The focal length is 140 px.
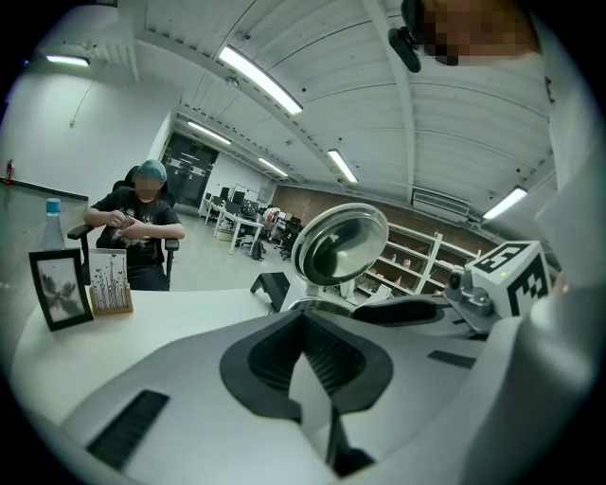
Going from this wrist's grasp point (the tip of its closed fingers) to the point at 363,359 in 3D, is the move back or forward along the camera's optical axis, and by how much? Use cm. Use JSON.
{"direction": "back", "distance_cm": 5.7}

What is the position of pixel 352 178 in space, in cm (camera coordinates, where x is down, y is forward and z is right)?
(-154.2, 312.0, 117.4)

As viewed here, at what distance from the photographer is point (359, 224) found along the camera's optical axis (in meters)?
0.152

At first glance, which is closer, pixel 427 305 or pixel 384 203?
pixel 427 305

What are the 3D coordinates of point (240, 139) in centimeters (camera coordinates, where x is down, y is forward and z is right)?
(-301.7, 342.9, -179.8)

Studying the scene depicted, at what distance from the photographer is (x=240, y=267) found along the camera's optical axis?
99.54 inches

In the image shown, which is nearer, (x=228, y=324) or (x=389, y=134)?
(x=228, y=324)

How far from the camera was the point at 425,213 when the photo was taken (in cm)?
317.0

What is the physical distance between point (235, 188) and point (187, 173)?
175.7 cm

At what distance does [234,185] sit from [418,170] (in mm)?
5337

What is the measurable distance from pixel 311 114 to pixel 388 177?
2.307 m

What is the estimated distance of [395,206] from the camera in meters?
3.711

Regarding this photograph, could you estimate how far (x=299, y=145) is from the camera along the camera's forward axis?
314.0 cm

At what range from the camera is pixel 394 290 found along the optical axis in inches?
122.07

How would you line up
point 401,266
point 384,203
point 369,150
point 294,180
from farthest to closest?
point 294,180, point 384,203, point 401,266, point 369,150

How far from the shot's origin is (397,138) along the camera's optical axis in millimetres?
1736

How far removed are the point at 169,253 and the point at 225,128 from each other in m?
4.143

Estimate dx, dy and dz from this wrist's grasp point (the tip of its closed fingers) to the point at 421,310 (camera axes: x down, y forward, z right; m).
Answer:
(0.024, 0.019, 0.130)

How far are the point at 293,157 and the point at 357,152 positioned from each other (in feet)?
6.914

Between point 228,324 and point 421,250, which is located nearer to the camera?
point 228,324

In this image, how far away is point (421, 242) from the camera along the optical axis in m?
3.160

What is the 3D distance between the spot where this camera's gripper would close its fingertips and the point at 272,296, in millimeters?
385

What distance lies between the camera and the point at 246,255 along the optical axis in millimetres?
3176

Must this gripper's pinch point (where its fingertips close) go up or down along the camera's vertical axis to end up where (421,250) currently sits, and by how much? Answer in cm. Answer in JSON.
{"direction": "down", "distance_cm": 13.0}

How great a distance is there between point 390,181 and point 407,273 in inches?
94.21

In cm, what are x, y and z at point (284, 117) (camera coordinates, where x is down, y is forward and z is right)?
(-231.0, 212.1, -33.9)

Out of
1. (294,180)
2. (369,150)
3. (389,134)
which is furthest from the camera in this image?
(294,180)
